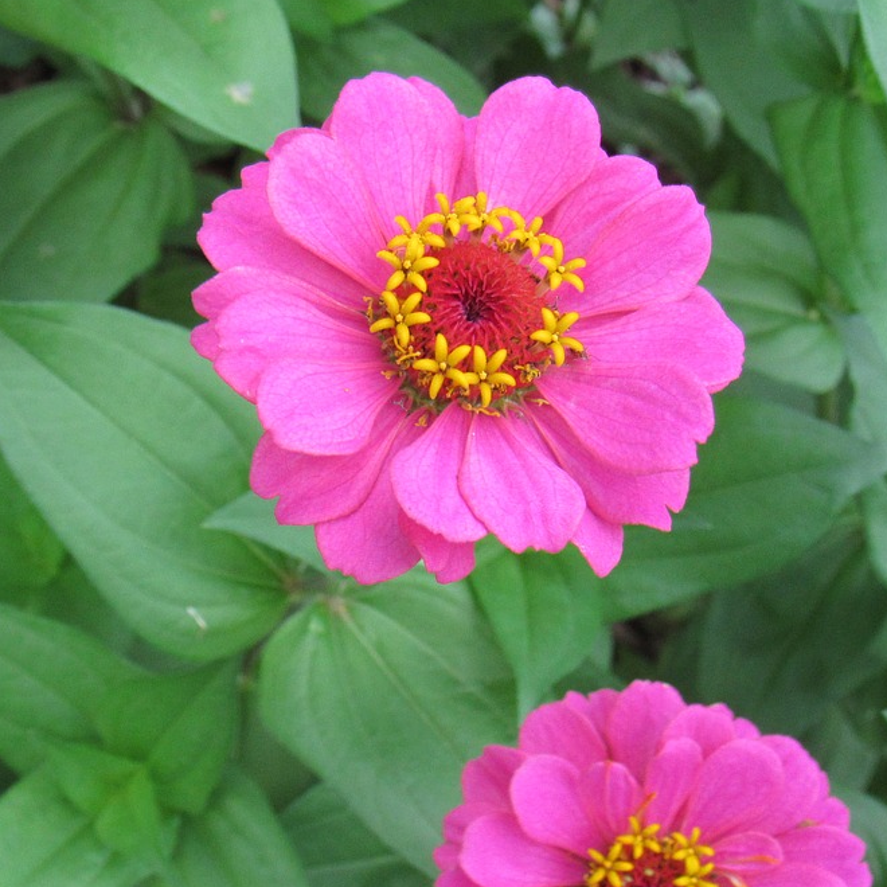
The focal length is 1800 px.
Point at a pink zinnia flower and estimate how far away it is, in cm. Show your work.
Location: (464, 328)
Opposite edges: (206, 225), (707, 426)
Span in the image = √((707 − 206)² + (426 − 225)²) = 540 px
Real span ≈ 6.7 cm
Distance = focal length × real span ÷ span in the image = 1800 × 6.7 ÷ 540 = 22.3 cm
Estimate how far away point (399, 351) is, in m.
0.23
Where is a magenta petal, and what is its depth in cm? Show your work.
Location: (518, 487)
Opposite edges: (469, 414), (562, 547)
Span in the image = √((562 − 469)² + (547 − 414)²) = 162 px
Real span ≈ 2.0 cm
Distance = focal length × real span ÷ span in the image = 1800 × 2.0 ÷ 162 = 22.2 cm
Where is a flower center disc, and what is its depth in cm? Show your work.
Location: (473, 304)
Opposite edges: (430, 410), (511, 210)
Span in the image = √((511 − 430)² + (410 − 210)²) = 216 px
Real span ≈ 2.7 cm
Distance = focal length × real span ÷ span in the image = 1800 × 2.7 ÷ 216 = 22.5 cm
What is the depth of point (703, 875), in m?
0.26
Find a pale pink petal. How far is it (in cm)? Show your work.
Location: (518, 862)
Opposite edges: (464, 839), (577, 886)
Span in the image = √((577 − 464)² + (886 − 839)²) = 122 px
Real span ≈ 1.7 cm
Distance = focal length × real span ÷ span in the image = 1800 × 1.7 ÷ 122 = 25.1 cm
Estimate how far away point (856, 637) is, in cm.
35.8
